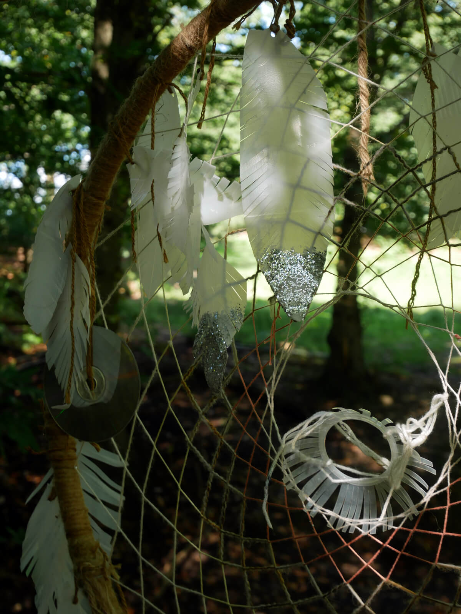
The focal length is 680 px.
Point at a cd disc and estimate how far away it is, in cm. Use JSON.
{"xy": [105, 392], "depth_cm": 72.8}
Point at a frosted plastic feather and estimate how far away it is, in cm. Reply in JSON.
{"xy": [284, 167], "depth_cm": 64.6}
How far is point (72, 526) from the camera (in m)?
0.77
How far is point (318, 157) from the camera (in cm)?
65.2
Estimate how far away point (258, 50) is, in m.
0.65
